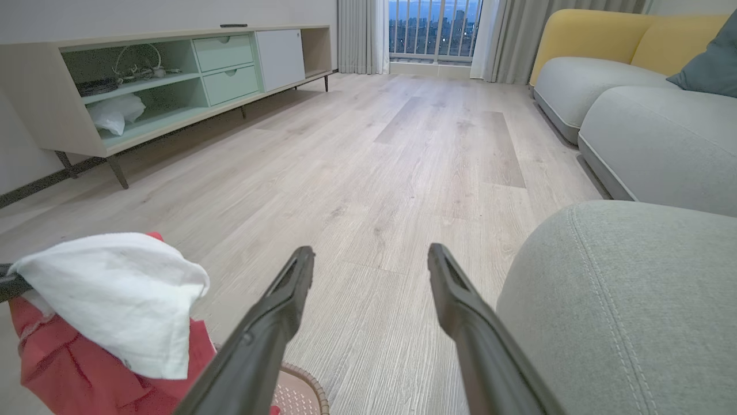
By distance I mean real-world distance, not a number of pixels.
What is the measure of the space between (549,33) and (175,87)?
9.021ft

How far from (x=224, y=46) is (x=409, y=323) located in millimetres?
1519

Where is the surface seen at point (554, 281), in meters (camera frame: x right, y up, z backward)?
(0.208, -0.082, -0.318)

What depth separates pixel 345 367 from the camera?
0.543 m

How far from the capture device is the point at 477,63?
3.343m

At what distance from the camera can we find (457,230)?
0.905 metres

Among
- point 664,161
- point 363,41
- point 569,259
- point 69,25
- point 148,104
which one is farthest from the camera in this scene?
point 363,41

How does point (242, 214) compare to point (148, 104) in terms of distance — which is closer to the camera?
point (242, 214)

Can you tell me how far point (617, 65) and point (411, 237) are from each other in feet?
6.043

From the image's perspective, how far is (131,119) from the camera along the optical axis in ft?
3.729

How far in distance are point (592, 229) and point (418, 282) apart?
1.448 feet

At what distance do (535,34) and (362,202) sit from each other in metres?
3.202

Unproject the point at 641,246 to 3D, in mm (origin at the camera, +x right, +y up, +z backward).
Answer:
(289, -40, -295)

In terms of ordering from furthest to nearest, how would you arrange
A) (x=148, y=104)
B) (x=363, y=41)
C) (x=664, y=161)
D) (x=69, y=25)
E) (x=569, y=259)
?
1. (x=363, y=41)
2. (x=148, y=104)
3. (x=69, y=25)
4. (x=664, y=161)
5. (x=569, y=259)

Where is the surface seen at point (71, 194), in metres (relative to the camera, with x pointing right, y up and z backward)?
(-1.148, 0.055, -1.073)

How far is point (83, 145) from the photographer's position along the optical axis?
3.132ft

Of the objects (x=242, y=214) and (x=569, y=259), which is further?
(x=242, y=214)

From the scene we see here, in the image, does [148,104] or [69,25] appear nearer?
[69,25]

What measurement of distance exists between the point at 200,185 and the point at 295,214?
458 mm

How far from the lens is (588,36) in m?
2.131

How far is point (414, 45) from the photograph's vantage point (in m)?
3.535

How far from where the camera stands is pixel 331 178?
1.191 meters

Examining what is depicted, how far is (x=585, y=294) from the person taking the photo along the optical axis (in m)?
0.272
